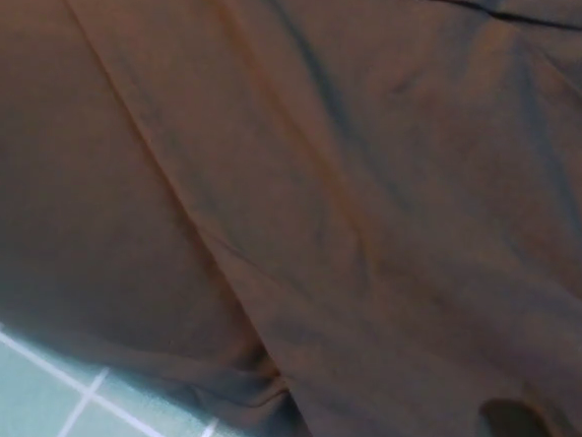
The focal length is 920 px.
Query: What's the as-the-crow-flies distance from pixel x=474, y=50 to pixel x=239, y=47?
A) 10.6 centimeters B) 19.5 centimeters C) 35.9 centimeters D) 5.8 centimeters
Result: A
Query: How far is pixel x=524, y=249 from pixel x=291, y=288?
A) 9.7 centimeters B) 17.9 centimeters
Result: A
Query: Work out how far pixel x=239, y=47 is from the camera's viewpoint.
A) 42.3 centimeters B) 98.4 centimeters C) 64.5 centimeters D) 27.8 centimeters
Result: A
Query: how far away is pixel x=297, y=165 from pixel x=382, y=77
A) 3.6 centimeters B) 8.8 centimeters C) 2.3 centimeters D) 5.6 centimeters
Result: D
